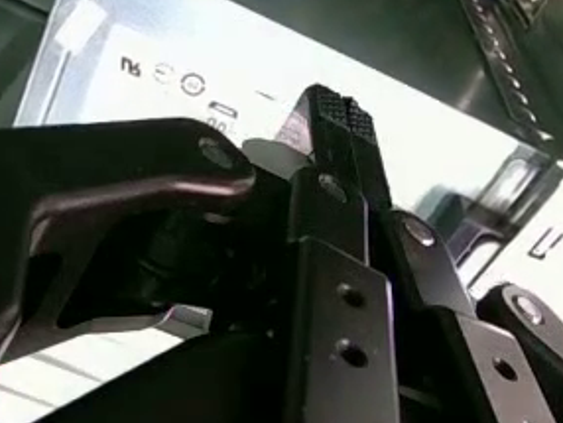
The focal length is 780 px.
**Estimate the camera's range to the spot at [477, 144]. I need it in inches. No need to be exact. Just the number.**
8

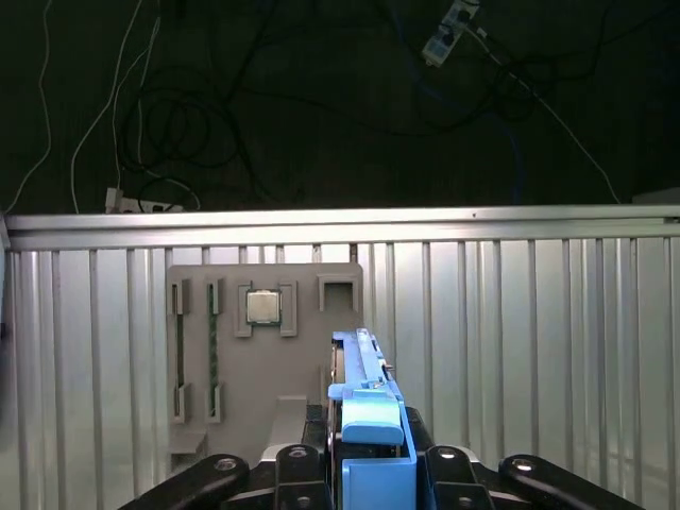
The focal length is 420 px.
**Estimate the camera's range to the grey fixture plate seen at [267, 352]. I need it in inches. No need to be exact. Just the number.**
17

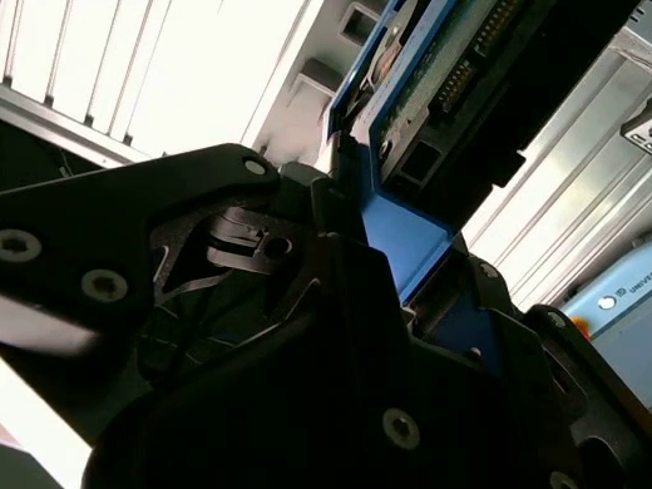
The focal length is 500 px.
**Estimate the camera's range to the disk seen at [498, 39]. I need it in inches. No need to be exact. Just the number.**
4

